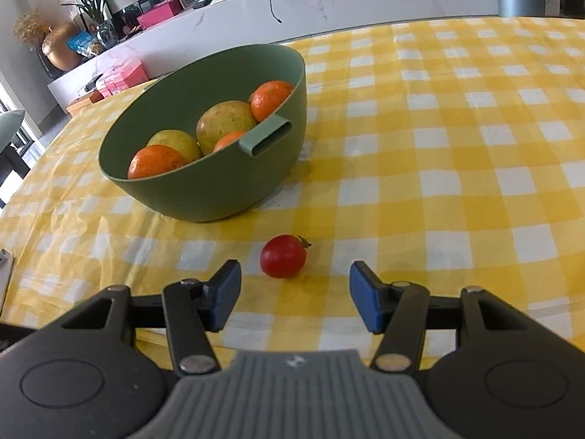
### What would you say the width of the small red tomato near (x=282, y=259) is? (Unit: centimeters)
2.9 cm

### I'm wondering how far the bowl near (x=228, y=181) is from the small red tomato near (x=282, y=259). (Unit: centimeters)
6.3 cm

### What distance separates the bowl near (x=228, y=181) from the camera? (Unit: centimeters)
22.0 cm

